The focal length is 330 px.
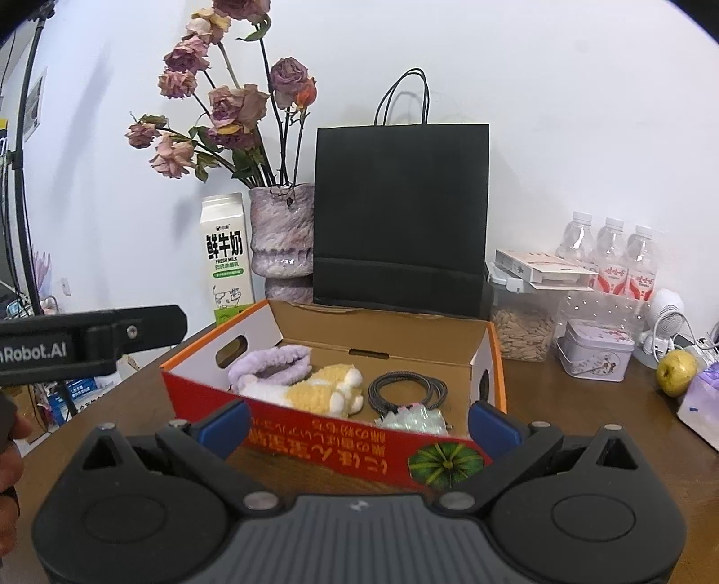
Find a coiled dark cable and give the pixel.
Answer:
[407,389]

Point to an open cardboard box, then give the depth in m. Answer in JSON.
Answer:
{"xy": [324, 429], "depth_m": 0.253}

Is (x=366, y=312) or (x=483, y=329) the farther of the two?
(x=366, y=312)

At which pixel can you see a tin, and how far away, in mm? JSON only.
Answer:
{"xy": [596, 357], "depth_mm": 383}

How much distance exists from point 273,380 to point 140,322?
0.251 m

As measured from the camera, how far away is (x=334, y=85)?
0.485 meters

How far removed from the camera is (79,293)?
103.6cm

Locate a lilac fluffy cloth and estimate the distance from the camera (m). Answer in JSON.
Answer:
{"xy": [270, 366], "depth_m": 0.370}

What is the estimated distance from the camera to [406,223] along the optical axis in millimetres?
440

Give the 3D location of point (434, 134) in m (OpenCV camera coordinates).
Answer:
(0.096, -0.249, 0.379)

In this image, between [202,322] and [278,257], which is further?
[202,322]

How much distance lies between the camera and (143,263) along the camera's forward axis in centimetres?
80.9

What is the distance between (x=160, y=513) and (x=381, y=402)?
315mm

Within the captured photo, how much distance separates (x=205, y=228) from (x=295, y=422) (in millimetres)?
369

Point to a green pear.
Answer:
[675,366]

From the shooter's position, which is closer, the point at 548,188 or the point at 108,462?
the point at 108,462

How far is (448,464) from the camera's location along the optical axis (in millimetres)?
233

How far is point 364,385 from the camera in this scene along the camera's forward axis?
0.410m

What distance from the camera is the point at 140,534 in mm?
39

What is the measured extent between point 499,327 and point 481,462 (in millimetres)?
267

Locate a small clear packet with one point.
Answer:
(414, 422)

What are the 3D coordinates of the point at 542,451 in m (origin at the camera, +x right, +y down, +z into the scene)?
(0.046, 0.032, 0.072)

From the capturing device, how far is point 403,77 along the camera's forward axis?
42.4cm
